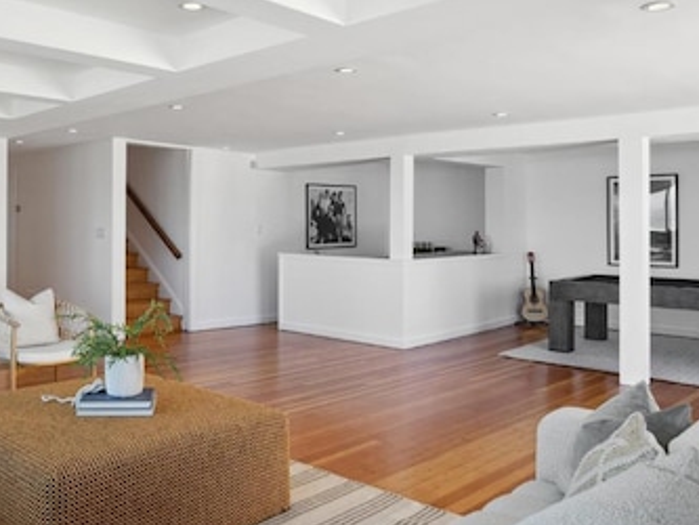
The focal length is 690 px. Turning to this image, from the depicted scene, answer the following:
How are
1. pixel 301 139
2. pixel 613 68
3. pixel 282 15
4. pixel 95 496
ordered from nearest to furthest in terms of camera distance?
pixel 95 496 → pixel 282 15 → pixel 613 68 → pixel 301 139

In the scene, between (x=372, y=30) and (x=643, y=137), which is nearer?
(x=372, y=30)

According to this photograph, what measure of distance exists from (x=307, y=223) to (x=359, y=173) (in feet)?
4.00

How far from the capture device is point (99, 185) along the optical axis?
739cm

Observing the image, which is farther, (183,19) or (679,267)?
(679,267)

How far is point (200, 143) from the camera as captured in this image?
26.0ft

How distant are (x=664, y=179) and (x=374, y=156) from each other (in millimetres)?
3672

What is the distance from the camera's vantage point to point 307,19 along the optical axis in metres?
2.90

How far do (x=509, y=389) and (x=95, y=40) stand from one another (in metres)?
4.21

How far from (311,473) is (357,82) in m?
2.55

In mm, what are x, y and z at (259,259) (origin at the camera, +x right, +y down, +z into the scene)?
(-1231, -49, 9150)

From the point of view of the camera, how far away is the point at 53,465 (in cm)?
234

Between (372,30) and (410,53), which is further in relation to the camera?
(410,53)

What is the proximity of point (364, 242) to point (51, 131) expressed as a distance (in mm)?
5280

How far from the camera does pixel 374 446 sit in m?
4.27

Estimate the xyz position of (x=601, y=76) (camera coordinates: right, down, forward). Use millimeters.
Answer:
(1576, -1199, 4661)

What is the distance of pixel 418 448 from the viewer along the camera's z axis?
14.1 feet

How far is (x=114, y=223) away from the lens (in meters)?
7.28

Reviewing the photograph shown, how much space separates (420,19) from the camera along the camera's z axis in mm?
2978

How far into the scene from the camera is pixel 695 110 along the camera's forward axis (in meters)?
5.94

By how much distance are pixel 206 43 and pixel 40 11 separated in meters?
0.88

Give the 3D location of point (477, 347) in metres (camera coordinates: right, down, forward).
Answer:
(1.33, 0.90, 7.83)

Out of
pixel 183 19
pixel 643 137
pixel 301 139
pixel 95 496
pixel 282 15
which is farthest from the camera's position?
pixel 301 139
